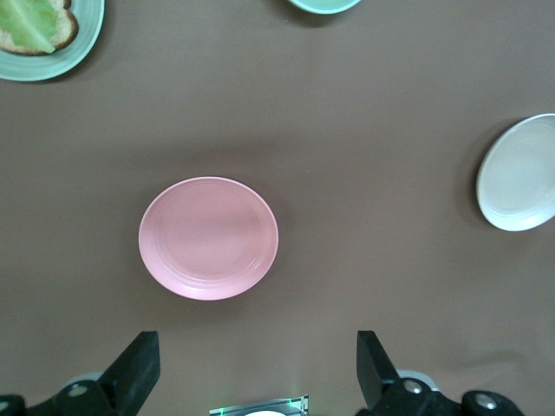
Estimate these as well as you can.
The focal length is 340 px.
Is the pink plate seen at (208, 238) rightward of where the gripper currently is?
no

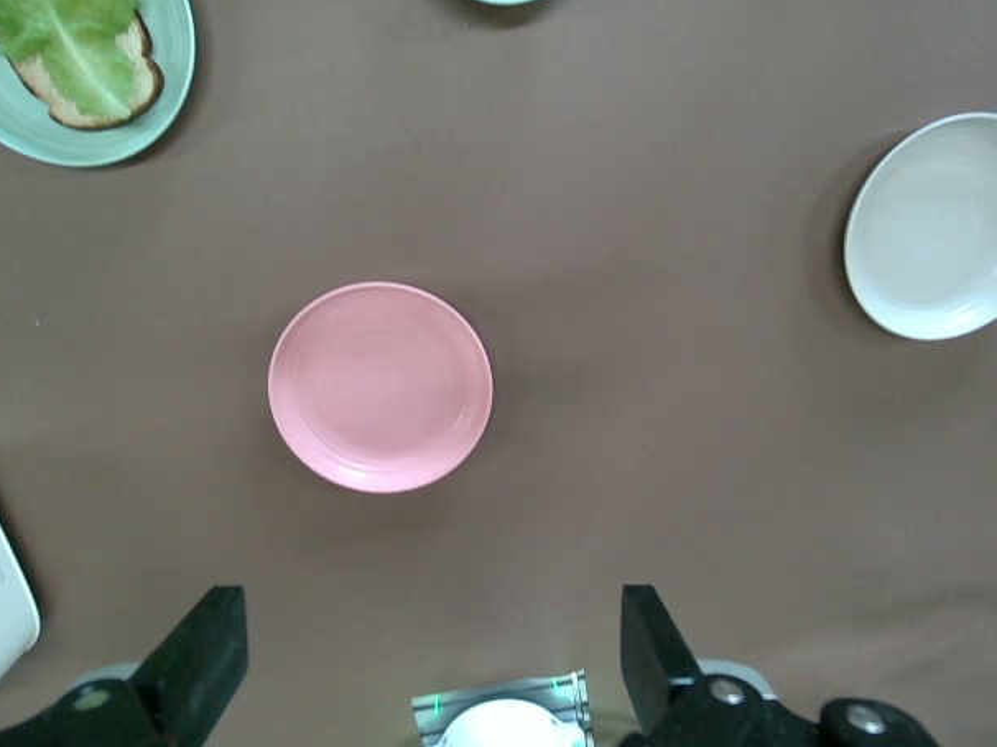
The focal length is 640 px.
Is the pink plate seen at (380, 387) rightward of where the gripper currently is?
no

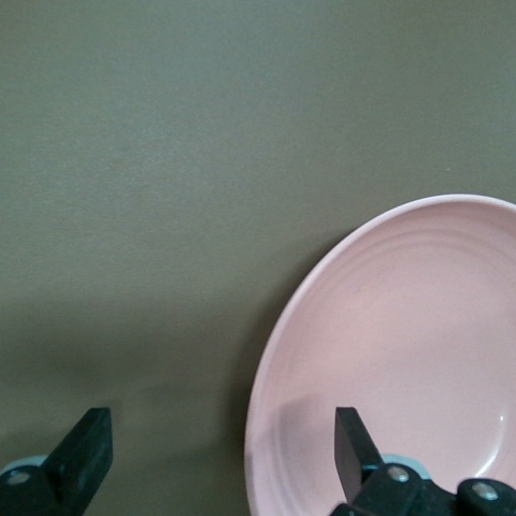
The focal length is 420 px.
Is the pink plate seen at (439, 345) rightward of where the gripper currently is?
yes

